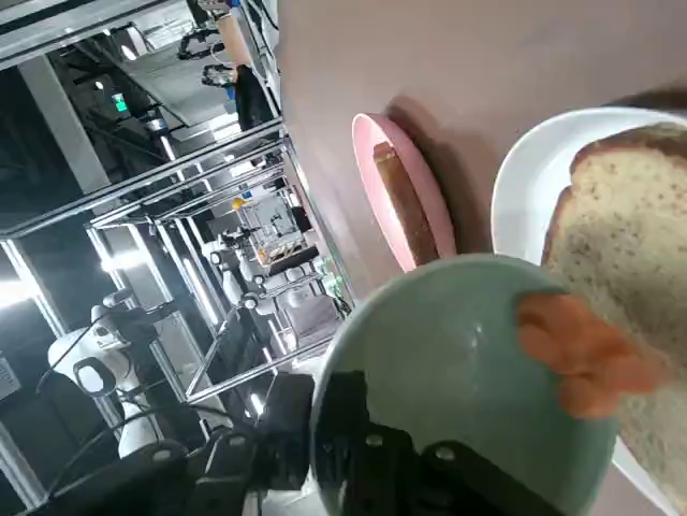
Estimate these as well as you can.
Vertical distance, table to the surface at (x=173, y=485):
175 mm
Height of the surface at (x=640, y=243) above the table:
24 mm
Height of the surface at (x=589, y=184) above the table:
25 mm
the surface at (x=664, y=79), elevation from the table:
0 mm
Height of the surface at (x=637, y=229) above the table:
24 mm
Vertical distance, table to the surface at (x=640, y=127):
16 mm
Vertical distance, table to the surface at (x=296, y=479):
152 mm
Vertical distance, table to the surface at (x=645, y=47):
0 mm
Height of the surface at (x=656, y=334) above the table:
24 mm
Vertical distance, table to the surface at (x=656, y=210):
23 mm
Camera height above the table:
125 mm
